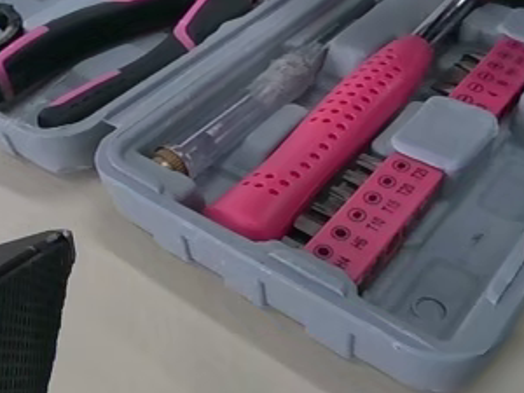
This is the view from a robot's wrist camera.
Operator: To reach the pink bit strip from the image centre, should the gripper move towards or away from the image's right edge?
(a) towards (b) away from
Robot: (a) towards
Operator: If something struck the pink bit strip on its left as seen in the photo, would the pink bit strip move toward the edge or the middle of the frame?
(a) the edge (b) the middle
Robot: (a) the edge
